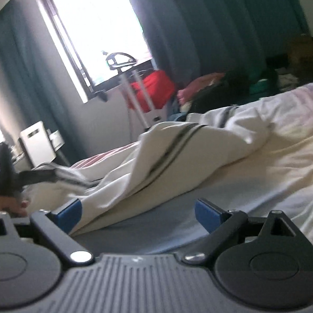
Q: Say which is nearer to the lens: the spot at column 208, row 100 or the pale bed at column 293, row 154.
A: pale bed at column 293, row 154
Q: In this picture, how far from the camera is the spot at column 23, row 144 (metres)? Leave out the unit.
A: 1.201
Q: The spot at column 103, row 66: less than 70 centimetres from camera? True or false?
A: False.
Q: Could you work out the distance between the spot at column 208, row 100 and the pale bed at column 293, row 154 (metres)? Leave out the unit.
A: 0.856
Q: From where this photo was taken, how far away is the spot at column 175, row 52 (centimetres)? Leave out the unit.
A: 140.9
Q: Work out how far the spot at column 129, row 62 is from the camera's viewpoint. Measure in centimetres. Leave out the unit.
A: 122.4
